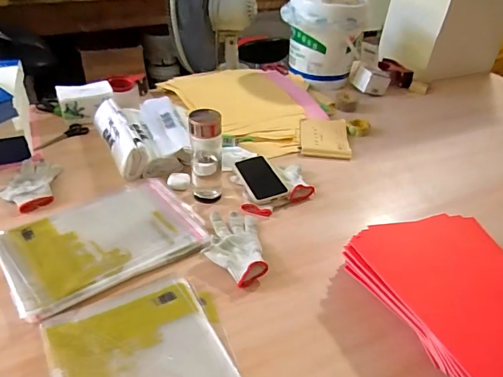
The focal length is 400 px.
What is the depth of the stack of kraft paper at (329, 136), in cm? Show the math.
Opposite edges: (299, 139), (348, 139)
Physical span ≈ 13.8 cm
Apparent span = 348 − 299 = 49 px
Depth = focal length × physical span / apparent span = 400 × 13.8 / 49 = 112.7 cm
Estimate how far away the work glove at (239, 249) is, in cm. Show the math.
Opposite edges: (238, 212), (238, 287)
Physical span ≈ 14.2 cm
Apparent span = 287 − 212 = 75 px
Depth = focal length × physical span / apparent span = 400 × 14.2 / 75 = 75.7 cm
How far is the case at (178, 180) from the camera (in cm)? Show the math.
Opposite edges: (166, 181), (190, 181)
Physical span ≈ 5.6 cm
Apparent span = 190 − 166 = 24 px
Depth = focal length × physical span / apparent span = 400 × 5.6 / 24 = 93.3 cm
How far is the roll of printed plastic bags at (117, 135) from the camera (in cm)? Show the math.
Opposite edges: (102, 102), (142, 177)
Physical span ≈ 21.1 cm
Apparent span = √((142 − 102)² + (177 − 102)²) = 85 px
Depth = focal length × physical span / apparent span = 400 × 21.1 / 85 = 99.3 cm
